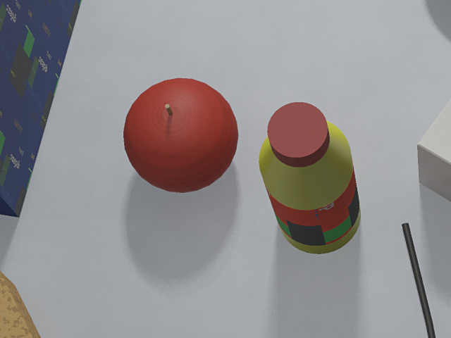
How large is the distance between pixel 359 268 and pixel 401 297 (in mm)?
29

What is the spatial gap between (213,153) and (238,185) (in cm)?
4.7

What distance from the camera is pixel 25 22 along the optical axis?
0.76 metres

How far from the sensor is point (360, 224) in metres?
0.76

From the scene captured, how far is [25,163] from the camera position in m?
0.79

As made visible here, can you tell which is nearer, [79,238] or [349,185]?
[349,185]

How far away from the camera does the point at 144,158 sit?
2.424 ft

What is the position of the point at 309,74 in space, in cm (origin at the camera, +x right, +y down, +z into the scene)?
(5.1, -5.7, 79.8)

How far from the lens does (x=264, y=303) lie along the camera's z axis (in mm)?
748

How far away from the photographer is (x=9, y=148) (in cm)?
76.0

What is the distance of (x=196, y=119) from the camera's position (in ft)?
2.40

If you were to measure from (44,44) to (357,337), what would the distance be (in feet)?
0.83

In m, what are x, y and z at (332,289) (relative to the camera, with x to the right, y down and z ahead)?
(0.060, 0.068, 0.745)

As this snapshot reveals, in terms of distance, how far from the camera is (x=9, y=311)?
0.74 m

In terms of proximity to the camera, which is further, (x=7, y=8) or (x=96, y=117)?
(x=96, y=117)

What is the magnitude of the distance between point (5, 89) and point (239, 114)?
0.469 ft

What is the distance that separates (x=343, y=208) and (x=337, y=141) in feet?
0.16

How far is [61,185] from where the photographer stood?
2.610 feet

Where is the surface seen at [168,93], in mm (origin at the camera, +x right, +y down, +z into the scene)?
(-32, -43, 741)

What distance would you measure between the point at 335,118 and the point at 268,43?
6.7 cm

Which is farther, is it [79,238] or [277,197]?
[79,238]
